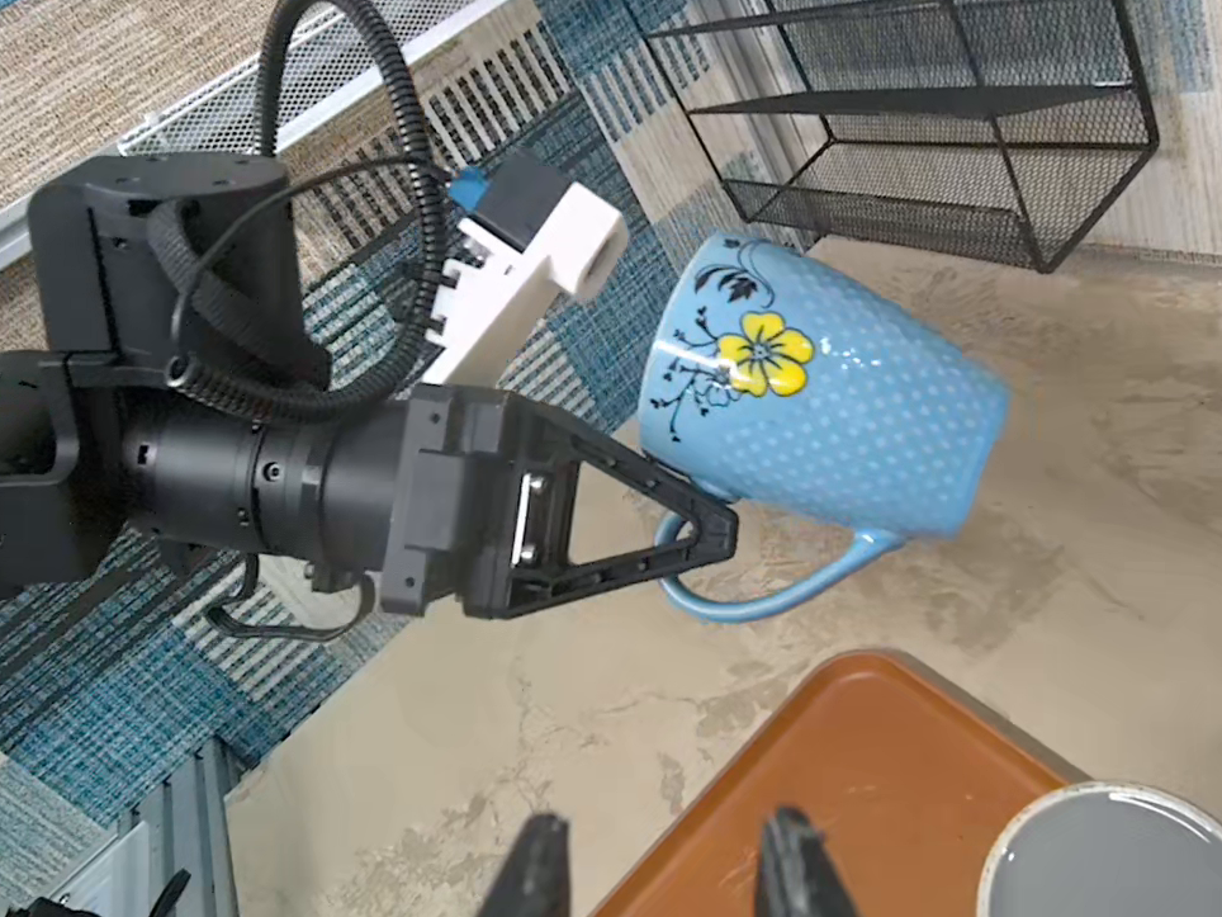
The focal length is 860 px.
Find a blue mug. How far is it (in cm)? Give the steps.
Location: (809, 402)
Opposite edges: (642, 387), (957, 529)
Span in pixels = sqrt((957 - 642)^2 + (529 - 387)^2) = 346 px
Physical span: about 10.4 cm
Distance = focal length * physical span / span in pixels = 860 * 10.4 / 346 = 25.8 cm
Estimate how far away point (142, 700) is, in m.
0.704
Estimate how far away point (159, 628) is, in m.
0.701
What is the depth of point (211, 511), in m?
0.282
